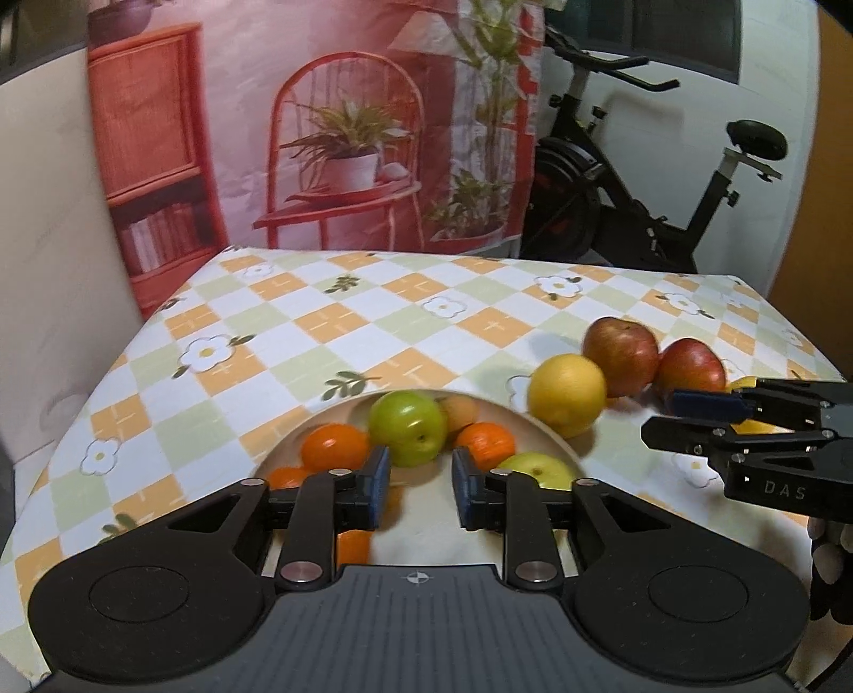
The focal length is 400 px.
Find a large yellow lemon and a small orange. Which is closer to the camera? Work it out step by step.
Large yellow lemon: at (566, 395), depth ≈ 24.0 cm
Small orange: at (333, 446), depth ≈ 21.4 cm
Depths: 21.4 < 24.0
Closer: small orange
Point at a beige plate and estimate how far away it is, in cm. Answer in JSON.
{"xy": [419, 535], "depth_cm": 20.6}
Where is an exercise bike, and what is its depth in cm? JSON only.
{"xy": [566, 220], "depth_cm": 131.6}
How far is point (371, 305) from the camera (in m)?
0.41
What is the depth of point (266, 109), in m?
0.61
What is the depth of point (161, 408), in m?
0.28
